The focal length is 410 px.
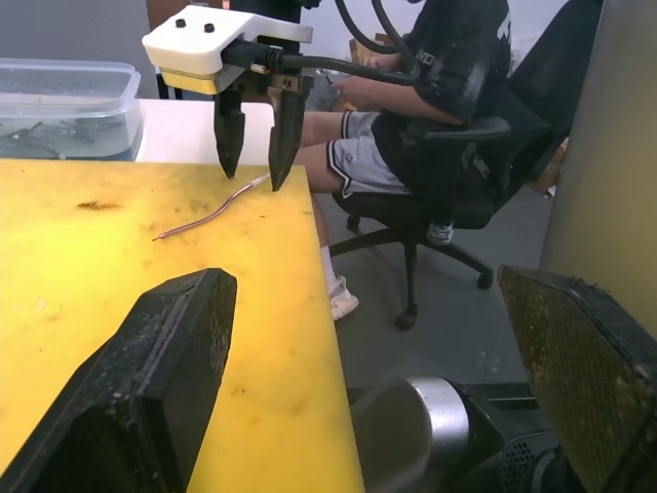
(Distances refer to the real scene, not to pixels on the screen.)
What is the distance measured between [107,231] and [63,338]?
3.46 inches

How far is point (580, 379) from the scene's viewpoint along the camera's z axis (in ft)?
0.228

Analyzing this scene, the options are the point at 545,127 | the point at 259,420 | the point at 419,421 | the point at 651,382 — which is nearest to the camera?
the point at 651,382

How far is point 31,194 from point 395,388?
32.1 centimetres

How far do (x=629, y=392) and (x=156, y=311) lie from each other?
0.076m

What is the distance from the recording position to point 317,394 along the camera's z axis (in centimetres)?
18.4

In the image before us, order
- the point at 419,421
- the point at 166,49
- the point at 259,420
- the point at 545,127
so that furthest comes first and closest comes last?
the point at 545,127 → the point at 419,421 → the point at 166,49 → the point at 259,420

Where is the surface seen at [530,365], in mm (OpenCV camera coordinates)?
(44, 27, 87)

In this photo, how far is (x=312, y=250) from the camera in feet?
0.881

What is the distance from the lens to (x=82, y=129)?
13.43 inches

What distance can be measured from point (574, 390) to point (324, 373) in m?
0.135

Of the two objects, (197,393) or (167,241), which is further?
(167,241)

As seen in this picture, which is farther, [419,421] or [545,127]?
[545,127]

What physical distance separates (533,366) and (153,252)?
0.225 m

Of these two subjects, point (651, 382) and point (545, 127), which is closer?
point (651, 382)

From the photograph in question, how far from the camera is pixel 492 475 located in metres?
0.272

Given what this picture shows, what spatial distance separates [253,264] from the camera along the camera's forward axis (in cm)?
25.2

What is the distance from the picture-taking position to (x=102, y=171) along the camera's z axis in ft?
1.055

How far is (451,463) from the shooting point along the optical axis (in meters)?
0.310

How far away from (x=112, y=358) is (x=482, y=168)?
999 mm

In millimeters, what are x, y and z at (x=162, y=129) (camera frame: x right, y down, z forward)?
(-183, -125, 445)

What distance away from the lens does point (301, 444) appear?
6.50 inches

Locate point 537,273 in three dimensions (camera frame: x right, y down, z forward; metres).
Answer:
(0.047, 0.007, 0.090)
